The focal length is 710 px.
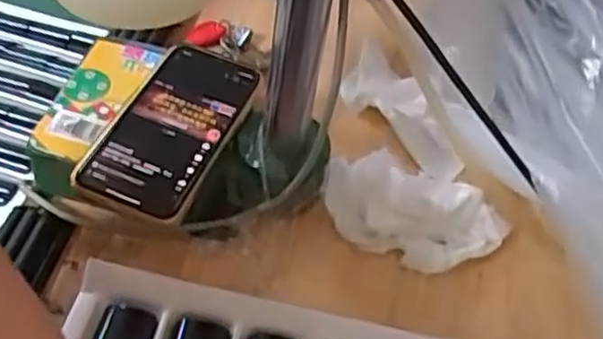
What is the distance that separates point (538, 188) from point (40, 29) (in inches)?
27.31

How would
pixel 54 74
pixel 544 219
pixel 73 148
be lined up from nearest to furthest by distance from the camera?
1. pixel 73 148
2. pixel 544 219
3. pixel 54 74

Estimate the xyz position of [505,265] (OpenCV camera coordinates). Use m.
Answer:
(0.141, 0.067, 0.500)

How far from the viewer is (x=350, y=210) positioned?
0.495 meters

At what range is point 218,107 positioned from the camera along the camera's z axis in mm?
497

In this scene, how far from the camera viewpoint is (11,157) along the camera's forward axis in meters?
0.778

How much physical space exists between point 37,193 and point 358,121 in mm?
256

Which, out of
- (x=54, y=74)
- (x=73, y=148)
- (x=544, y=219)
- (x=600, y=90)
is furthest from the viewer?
(x=54, y=74)

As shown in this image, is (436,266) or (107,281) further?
(436,266)

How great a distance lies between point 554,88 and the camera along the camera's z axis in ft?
1.516

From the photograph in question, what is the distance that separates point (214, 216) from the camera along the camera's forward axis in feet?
1.585

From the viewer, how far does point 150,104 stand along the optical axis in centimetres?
49.2

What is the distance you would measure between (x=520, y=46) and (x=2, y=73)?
2.022ft

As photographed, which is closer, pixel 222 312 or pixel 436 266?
pixel 222 312

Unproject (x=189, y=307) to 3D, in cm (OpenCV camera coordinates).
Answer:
(-6.8, 8.4, 43.8)

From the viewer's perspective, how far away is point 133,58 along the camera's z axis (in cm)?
53.5

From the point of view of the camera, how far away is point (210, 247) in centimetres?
48.9

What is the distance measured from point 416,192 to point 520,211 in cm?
9.5

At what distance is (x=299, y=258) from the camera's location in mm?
486

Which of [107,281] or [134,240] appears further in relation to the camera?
[134,240]

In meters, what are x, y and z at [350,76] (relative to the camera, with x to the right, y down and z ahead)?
(0.042, -0.080, 0.610)

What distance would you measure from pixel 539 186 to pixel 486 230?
0.084 m

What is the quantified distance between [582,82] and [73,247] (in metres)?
0.344
